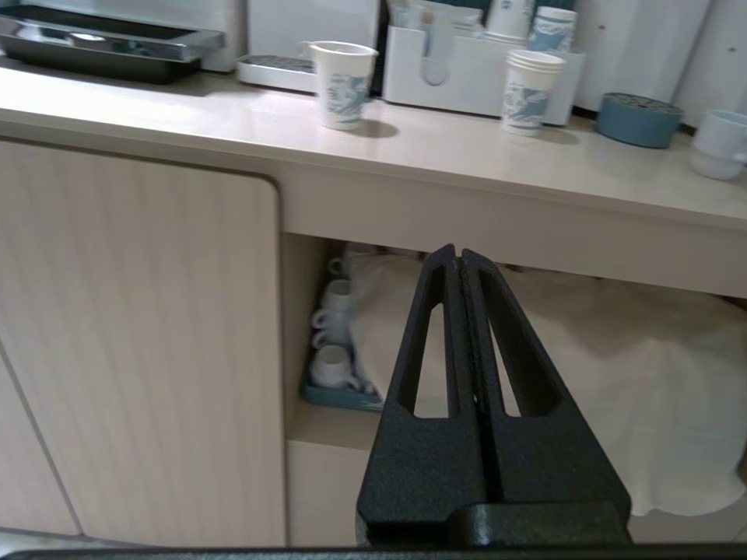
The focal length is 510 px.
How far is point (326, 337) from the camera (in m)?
0.907
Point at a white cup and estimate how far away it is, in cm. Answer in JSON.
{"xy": [533, 67], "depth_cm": 65.5}
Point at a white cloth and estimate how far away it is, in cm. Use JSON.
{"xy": [647, 344], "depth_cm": 81.5}
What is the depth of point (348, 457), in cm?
83.8
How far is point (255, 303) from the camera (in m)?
0.651
